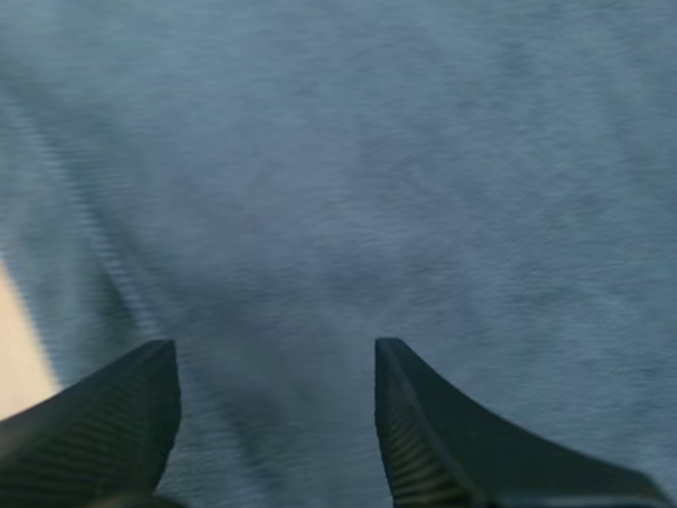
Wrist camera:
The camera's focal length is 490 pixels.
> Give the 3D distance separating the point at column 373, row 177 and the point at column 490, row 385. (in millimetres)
85 millimetres
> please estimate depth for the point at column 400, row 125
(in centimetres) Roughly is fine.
18 centimetres
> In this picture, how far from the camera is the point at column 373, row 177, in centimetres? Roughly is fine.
18 centimetres
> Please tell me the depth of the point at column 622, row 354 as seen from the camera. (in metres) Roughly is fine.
0.18 metres
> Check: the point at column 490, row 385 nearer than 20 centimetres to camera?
yes
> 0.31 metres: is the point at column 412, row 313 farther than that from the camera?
no
